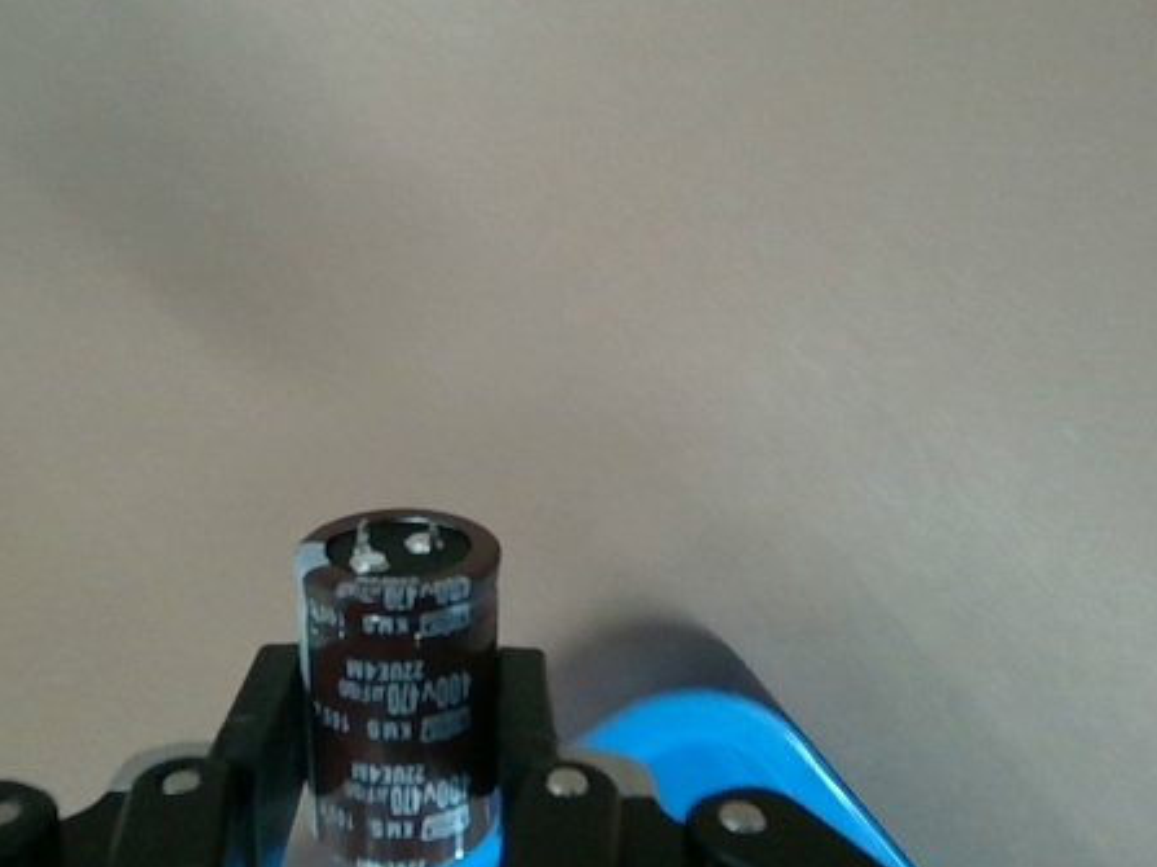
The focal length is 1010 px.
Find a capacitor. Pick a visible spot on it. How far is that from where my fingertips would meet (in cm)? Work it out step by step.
Where the fingertips would meet: pixel (398, 739), depth ≈ 16.4 cm
Capacitor: pixel (397, 687), depth ≈ 14.2 cm
Ahead = object depth − fingertip depth = 14.2 − 16.4 = -2.2 cm
Right of the fingertips ≈ 0.1 cm
Down from the fingertips ≈ -1.6 cm
Distance = √(ahead² + right² + down²) = √((-2.2)² + 0.1² + (-1.6)²) = 2.7 cm
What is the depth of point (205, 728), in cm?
33.3
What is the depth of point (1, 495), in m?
0.327
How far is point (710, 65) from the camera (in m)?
0.284
